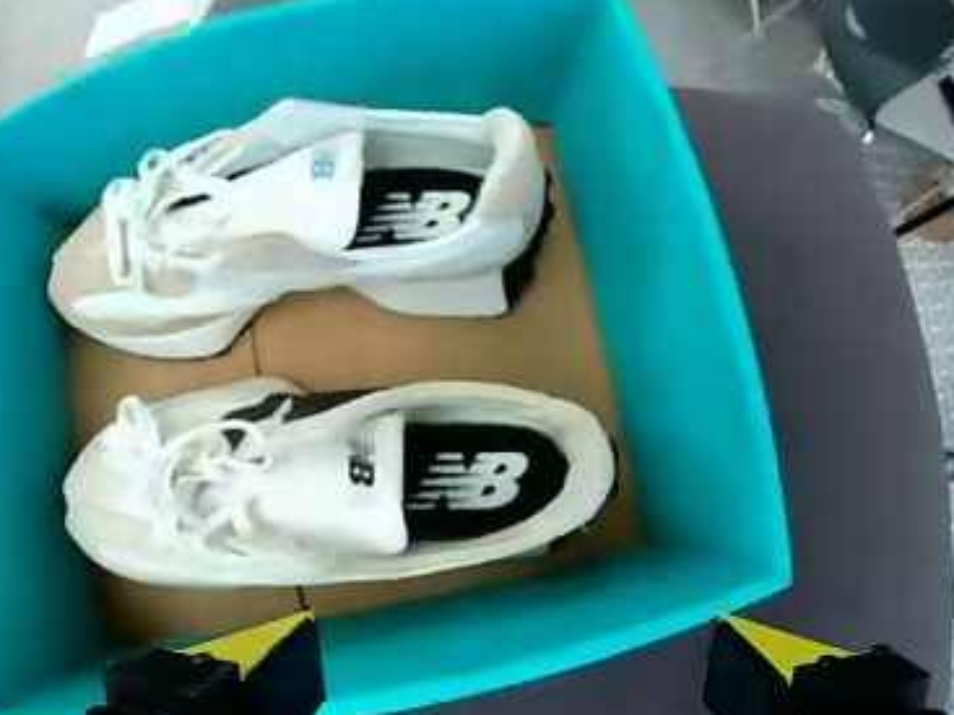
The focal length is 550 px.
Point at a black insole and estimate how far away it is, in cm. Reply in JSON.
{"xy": [477, 477], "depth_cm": 26.9}
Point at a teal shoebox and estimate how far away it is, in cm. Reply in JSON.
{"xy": [552, 48], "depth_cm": 25.3}
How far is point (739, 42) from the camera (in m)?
1.313
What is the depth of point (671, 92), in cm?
37.1
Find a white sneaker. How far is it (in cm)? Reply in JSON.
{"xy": [253, 482], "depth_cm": 20.6}
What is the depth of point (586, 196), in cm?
30.9
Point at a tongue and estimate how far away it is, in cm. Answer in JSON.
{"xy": [328, 495], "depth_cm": 20.3}
